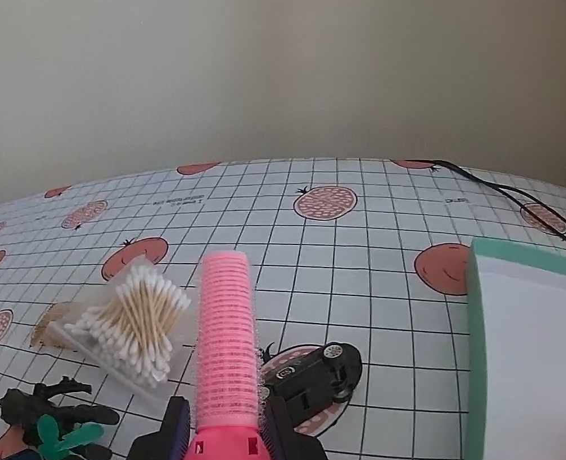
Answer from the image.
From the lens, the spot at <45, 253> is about 0.365 m away.
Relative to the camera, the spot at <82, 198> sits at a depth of 0.485 m.
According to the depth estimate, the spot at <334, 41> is 0.439 m from the camera.
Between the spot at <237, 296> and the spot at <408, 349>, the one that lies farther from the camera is the spot at <408, 349>.
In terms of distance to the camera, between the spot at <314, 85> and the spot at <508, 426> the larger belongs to the spot at <314, 85>.
